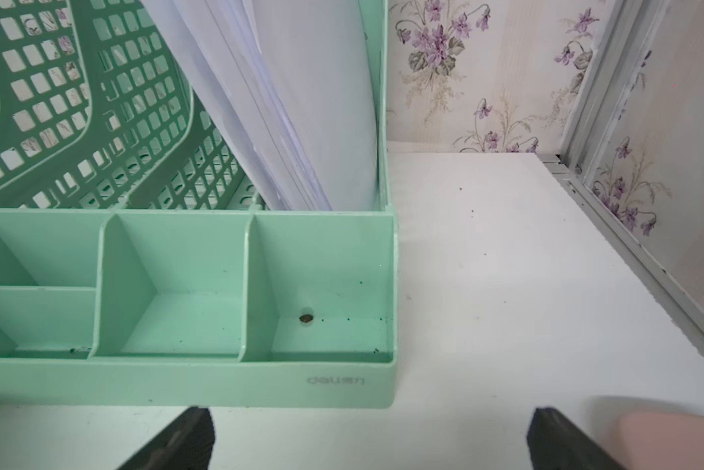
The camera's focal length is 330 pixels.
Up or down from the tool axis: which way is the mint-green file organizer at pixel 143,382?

Down.

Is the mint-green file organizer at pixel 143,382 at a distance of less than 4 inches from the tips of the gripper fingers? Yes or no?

No.

